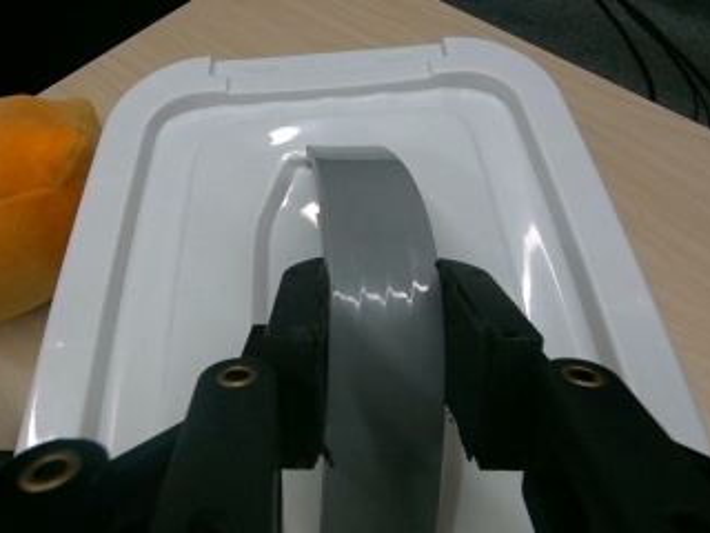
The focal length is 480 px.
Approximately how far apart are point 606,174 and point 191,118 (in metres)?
0.265

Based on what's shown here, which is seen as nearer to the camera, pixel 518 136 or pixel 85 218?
pixel 85 218

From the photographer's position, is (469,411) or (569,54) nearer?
(469,411)

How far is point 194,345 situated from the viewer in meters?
0.174

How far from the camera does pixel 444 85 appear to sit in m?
0.226

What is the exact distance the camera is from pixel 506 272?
0.186 metres

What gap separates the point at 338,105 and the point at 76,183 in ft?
0.412

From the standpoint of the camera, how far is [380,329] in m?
0.091

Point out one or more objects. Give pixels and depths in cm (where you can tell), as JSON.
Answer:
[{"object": "grey arched handle", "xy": [376, 276], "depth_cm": 9.5}, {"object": "grey band", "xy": [382, 334]}]

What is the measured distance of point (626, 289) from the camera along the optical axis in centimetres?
17.0

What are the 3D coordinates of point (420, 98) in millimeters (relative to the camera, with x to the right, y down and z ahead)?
(30, -78, 225)

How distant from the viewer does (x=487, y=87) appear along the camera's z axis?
22.5cm

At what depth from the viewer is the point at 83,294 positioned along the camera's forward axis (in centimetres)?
17.1

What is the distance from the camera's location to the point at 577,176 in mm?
195

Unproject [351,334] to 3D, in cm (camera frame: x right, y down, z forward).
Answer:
(-0.1, 1.3, 9.1)

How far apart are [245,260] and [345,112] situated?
85 mm

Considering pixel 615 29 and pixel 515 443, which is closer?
pixel 515 443

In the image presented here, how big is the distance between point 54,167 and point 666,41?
1.588 metres
